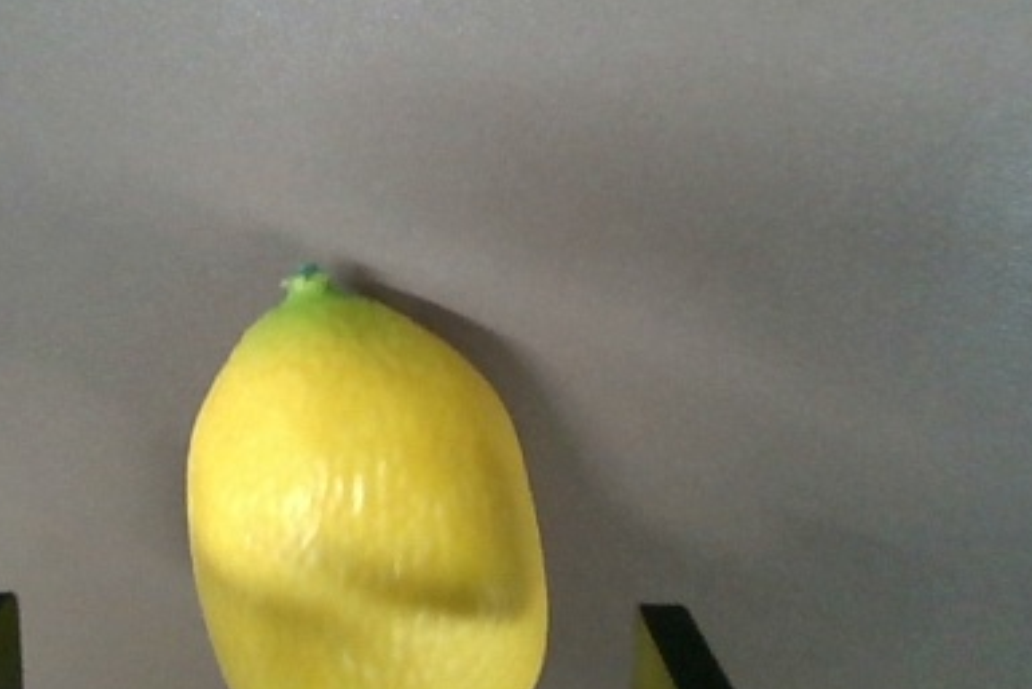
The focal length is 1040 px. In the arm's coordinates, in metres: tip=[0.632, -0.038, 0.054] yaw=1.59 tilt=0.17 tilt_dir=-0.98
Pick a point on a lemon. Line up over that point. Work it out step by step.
Lemon: pixel (368, 529)
Spot straight below the gripper: (329, 653)
Offset right in the picture ≈ 0.006 m
Offset up in the picture ≈ 0.021 m
Picture right, in the arm's axes = (cos(yaw), sin(yaw)) = (cos(1.59), sin(1.59)) = (-0.019, 1.000)
Picture up, in the arm's axes = (-sin(yaw), cos(yaw)) = (-1.000, -0.019)
Move = offset right × picture right + offset up × picture up = 0.006 × (-0.019, 1.000) + 0.021 × (-1.000, -0.019) = (-0.021, 0.006) m
Goal = tip + move = (0.632, -0.038) + (-0.021, 0.006) = (0.611, -0.032) m
Length of the move = √((-0.021)² + 0.006²) = 0.022 m
Lined up before the move (within 0.02 m)? 0.022 ≥ 0.02, so no
